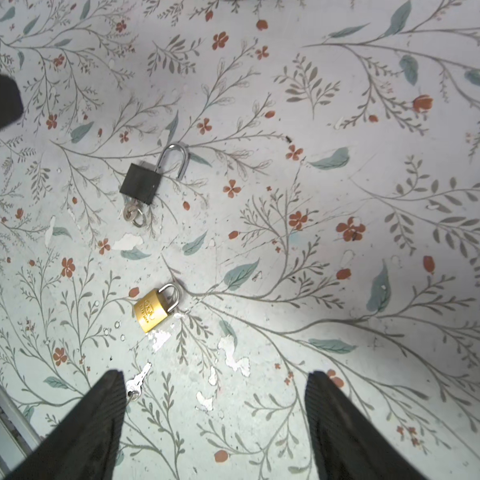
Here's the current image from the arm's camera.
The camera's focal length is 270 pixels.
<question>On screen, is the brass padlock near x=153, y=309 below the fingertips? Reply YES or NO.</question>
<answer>NO</answer>
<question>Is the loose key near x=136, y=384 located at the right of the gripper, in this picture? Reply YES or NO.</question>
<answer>NO</answer>
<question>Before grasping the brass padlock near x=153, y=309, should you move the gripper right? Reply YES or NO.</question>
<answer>NO</answer>
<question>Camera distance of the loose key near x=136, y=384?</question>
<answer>About 22.0 centimeters</answer>
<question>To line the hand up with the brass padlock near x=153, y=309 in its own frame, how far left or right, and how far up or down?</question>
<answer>Left 4.8 centimeters and down 6.0 centimeters</answer>
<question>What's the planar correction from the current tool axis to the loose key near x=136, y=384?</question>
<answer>Left 6.3 centimeters and down 11.5 centimeters</answer>
